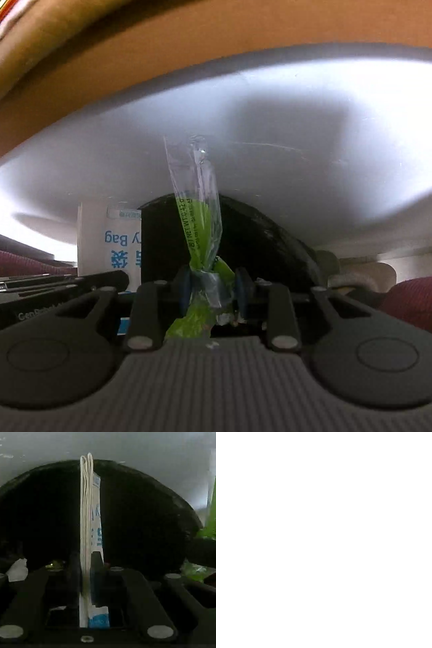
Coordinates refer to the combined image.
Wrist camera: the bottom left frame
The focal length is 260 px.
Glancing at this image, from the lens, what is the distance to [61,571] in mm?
105

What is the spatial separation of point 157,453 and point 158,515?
0.223 feet

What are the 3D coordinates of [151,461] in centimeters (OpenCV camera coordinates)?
(4.4, -7.7, 24.5)

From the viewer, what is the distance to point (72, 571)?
0.11m

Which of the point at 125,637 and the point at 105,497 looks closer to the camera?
the point at 125,637

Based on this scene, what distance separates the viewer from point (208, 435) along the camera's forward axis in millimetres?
206

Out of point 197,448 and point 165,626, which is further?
point 197,448

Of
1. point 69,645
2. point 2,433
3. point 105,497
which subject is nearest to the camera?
point 69,645

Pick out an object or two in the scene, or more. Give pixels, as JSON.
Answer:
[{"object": "small white scrap", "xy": [18, 569]}]

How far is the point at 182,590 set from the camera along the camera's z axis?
0.09 meters

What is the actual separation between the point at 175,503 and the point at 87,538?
0.502 feet

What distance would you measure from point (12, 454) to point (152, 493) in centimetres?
14.0

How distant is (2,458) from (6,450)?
0.01 meters

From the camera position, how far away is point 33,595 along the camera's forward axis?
0.08 meters

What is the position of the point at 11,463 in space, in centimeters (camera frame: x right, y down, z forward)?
(-8.6, -6.8, 21.2)

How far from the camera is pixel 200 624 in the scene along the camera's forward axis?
6.6 centimetres

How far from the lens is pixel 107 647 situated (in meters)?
0.06

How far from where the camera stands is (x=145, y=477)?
0.805ft
